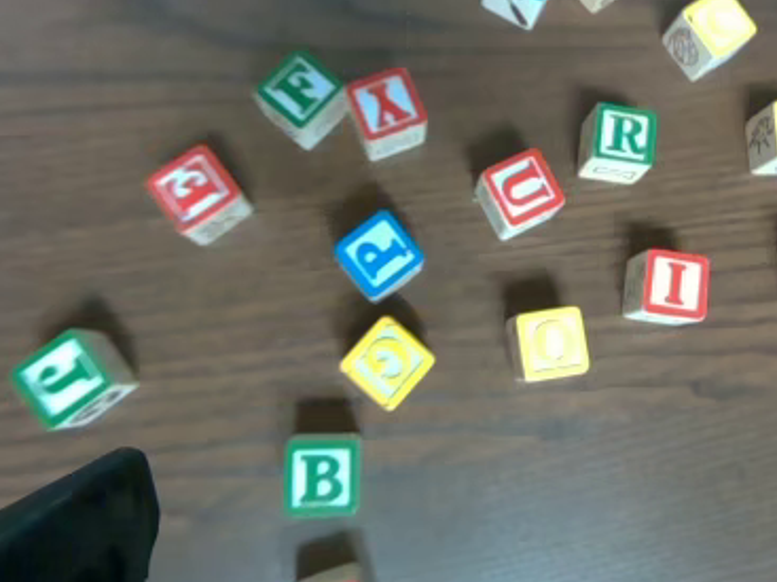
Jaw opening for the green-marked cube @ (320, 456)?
29mm.
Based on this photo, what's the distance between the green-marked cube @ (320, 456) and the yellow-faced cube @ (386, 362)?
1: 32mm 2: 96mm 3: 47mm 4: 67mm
3
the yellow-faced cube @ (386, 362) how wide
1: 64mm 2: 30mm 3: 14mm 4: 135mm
2
